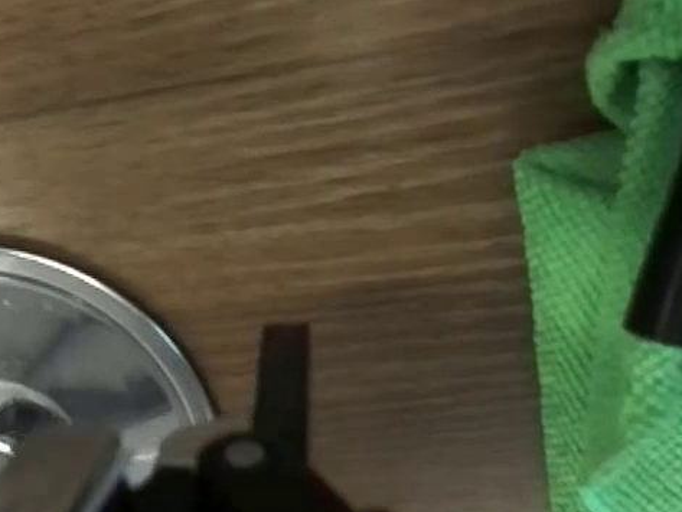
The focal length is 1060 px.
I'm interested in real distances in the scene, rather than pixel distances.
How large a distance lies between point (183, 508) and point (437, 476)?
12.9 cm

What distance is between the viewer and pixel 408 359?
0.229 metres

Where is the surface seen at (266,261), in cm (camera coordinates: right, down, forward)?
(-1.6, 0.1, 22.7)

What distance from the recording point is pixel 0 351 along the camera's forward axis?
0.244m

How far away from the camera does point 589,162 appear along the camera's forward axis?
19.7cm

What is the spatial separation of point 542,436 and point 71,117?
122mm

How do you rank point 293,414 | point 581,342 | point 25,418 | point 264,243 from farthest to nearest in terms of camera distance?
point 25,418 > point 264,243 > point 581,342 > point 293,414

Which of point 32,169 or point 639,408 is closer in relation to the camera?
point 639,408

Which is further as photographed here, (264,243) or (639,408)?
(264,243)

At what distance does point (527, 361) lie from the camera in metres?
0.223

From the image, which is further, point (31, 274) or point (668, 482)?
point (31, 274)

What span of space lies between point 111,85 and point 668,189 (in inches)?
4.46

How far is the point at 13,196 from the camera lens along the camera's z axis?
233 mm

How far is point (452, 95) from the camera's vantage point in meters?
0.206

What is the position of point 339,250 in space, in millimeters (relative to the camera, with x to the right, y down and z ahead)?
(0, -1, 223)

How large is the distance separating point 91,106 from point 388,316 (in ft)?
0.251

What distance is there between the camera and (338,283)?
0.739ft

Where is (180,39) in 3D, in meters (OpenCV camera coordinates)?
(-0.032, -0.043, 0.213)

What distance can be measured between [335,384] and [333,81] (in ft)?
0.222

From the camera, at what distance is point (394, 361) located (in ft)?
0.753

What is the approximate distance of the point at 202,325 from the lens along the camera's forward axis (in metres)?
0.236

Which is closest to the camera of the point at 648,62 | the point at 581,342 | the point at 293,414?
the point at 293,414

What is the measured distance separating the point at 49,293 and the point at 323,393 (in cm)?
6.5
